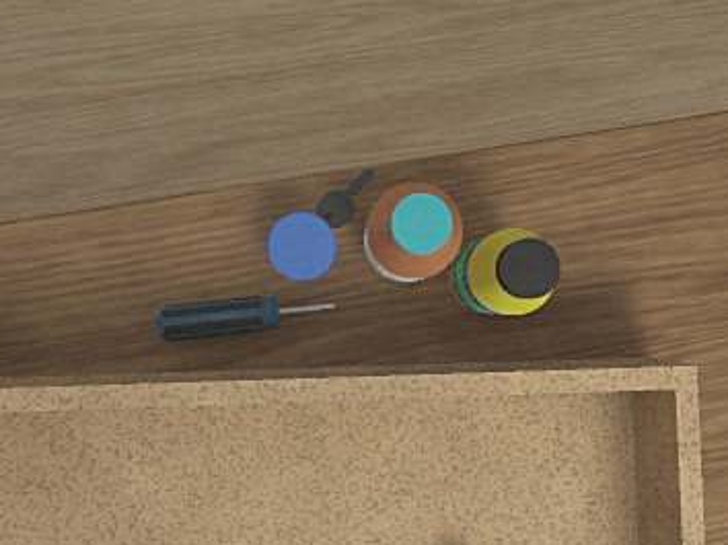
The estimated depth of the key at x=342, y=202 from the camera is 53.1 cm.
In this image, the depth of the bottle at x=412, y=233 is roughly 40.8 cm.
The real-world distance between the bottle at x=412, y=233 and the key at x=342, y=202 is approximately 13.1 cm.
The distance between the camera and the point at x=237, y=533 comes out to 52.2 cm.
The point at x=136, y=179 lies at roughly 139.9 cm from the camera.
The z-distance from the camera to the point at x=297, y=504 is 52.4 cm.
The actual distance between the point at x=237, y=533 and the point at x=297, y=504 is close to 4.0 cm.
